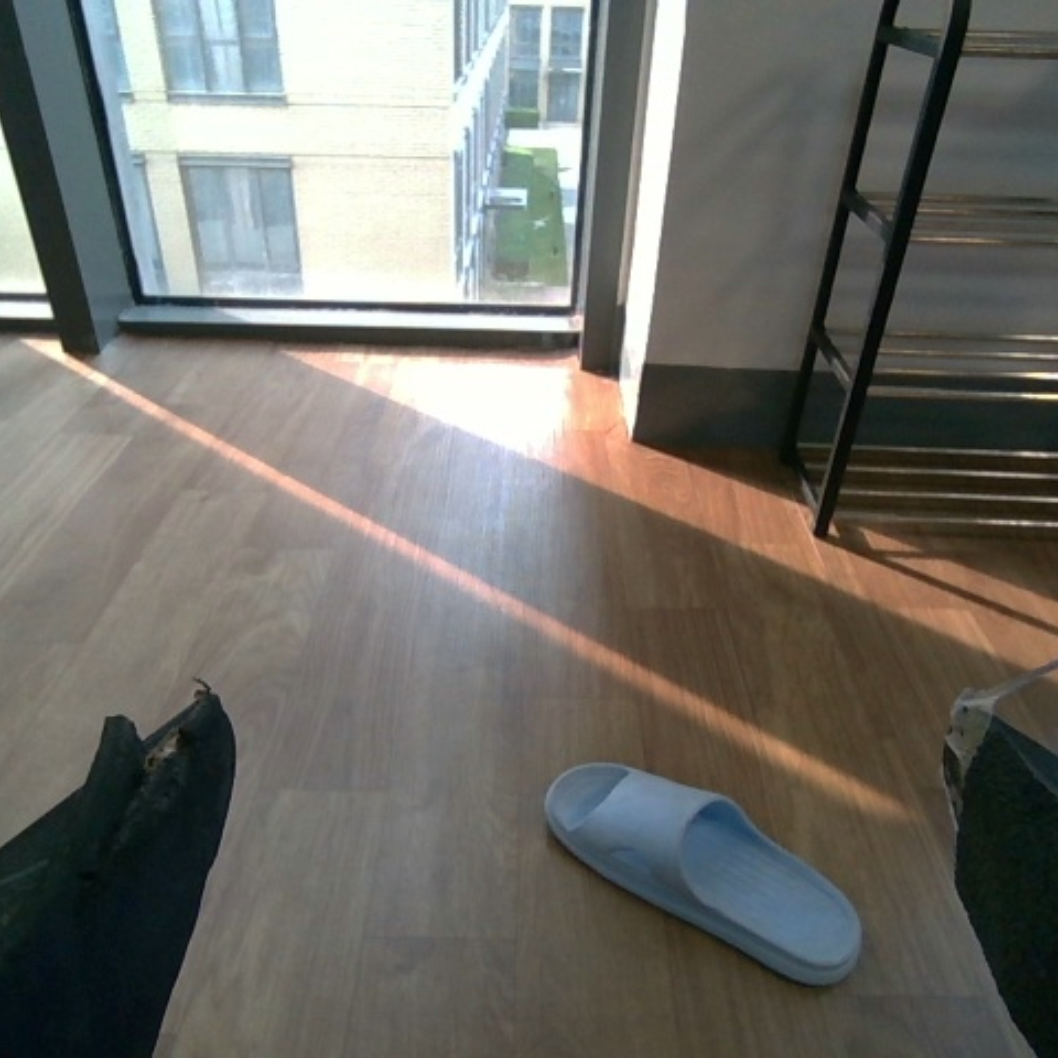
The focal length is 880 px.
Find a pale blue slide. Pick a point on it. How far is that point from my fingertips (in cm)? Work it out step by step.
Where the fingertips would meet: at (581, 727), depth ≈ 10.2 cm
Pale blue slide: at (673, 843), depth ≈ 61.6 cm
Ahead = object depth - fingertip depth = 61.6 - 10.2 = 51.4 cm
Right of the fingertips ≈ 11.0 cm
Down from the fingertips ≈ 19.0 cm
Total distance = √(ahead² + right² + down²) = √(51.4² + 11.0² + 19.0²) = 55.9 cm
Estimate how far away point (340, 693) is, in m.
0.800
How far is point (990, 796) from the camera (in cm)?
8.9
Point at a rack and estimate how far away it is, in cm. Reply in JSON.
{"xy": [924, 497], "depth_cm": 108.7}
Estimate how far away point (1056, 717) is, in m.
0.781
